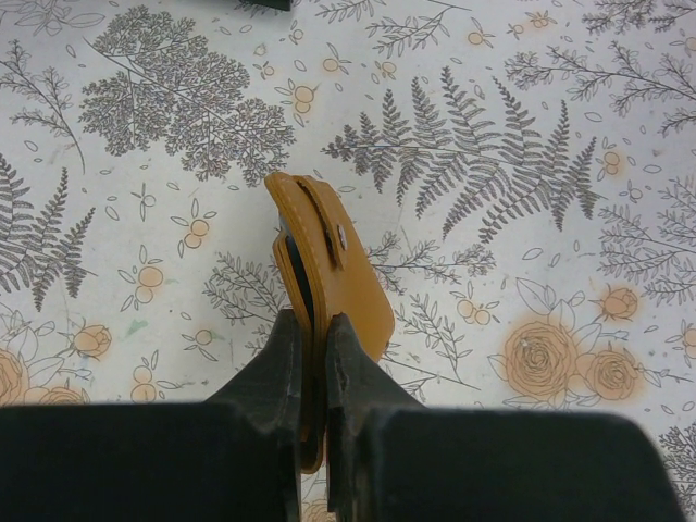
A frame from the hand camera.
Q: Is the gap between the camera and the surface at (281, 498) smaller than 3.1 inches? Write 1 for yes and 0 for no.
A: 1
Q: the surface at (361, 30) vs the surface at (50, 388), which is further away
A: the surface at (361, 30)
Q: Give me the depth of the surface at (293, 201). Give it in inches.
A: 5.3 inches
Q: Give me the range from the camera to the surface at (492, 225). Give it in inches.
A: 10.5 inches
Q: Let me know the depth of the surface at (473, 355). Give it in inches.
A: 10.1 inches
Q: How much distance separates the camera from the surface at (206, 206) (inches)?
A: 9.9 inches
